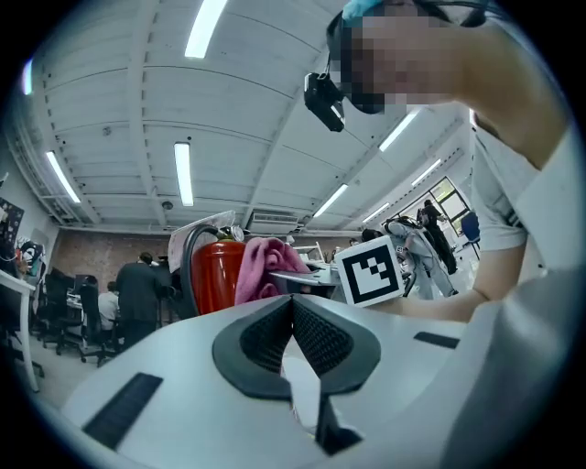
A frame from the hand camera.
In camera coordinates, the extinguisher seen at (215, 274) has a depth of 18 cm.
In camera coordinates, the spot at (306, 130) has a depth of 200 cm.
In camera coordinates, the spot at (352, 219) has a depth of 513 cm.
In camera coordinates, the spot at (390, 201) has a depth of 507 cm.
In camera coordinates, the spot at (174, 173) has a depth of 195 cm.
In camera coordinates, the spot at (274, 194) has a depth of 327 cm.
